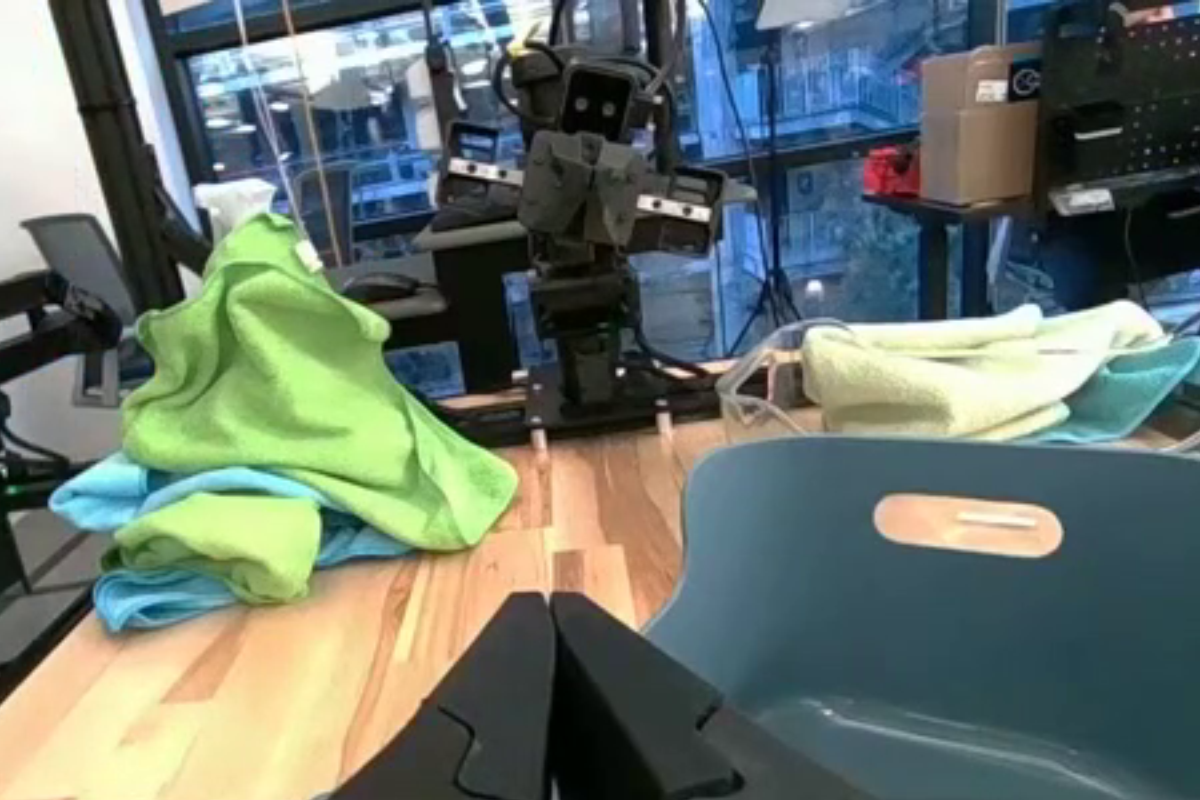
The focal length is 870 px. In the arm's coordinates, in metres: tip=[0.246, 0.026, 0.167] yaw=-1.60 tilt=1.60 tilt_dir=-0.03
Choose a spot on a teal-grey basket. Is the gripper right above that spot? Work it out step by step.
Teal-grey basket: at (966, 614)
Where the gripper would land: below the picture
Offset right in the picture: about 0.157 m
Offset up in the picture: about 0.198 m
Picture right, in the arm's axes = (cos(yaw), sin(yaw)) = (cos(-1.60), sin(-1.60)) = (-0.029, -1.000)
Picture up, in the arm's axes = (-sin(yaw), cos(yaw)) = (1.000, -0.029)
Move = offset right * picture right + offset up * picture up = 0.157 * (-0.029, -1.000) + 0.198 * (1.000, -0.029) = (0.193, -0.163) m
New position = tip + move = (0.246, 0.026) + (0.193, -0.163) = (0.439, -0.137) m
Length of the move = sqrt(0.193^2 + (-0.163)^2) = 0.253 m
Lined up (within 0.02 m)? 0.253 >= 0.02, so no
